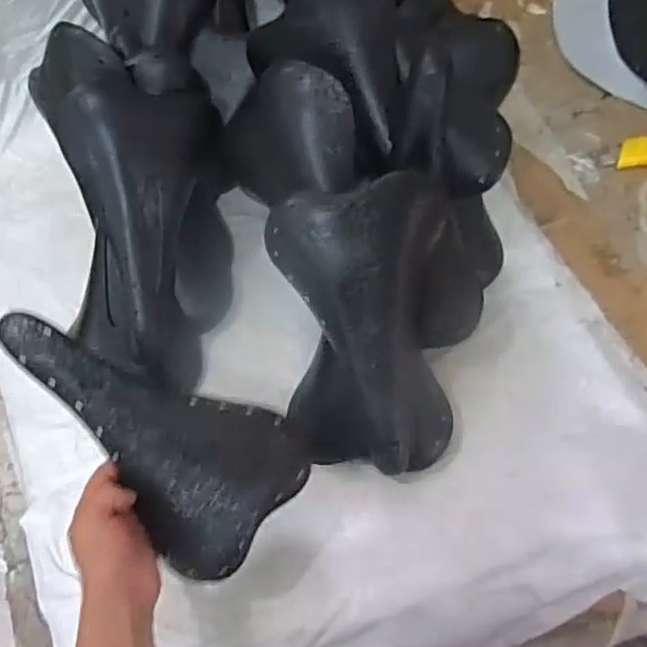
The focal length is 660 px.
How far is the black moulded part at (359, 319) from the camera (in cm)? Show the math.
Edges: (383, 176), (392, 476)
True span ≈ 27.5 cm
Span in pixels = sqrt((392 - 383)^2 + (476 - 176)^2) = 300 px
Distance = focal length * true span / span in pixels = 660 * 27.5 / 300 = 60.5 cm
